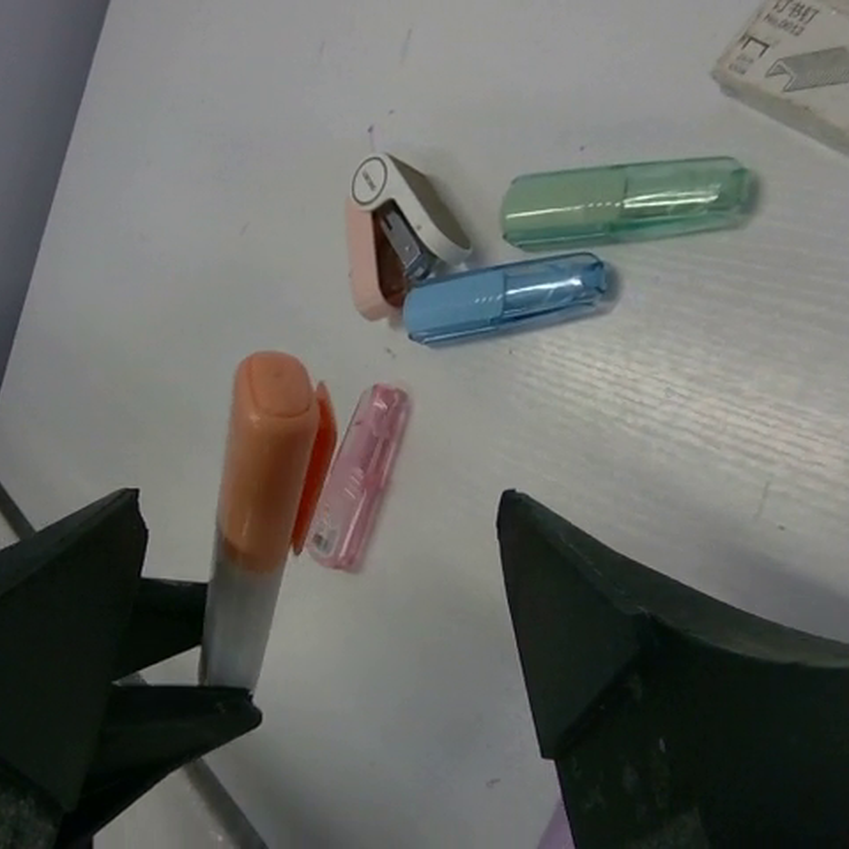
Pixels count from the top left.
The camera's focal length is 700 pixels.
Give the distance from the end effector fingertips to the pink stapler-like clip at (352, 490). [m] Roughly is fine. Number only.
0.15
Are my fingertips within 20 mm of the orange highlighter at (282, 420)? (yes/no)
No
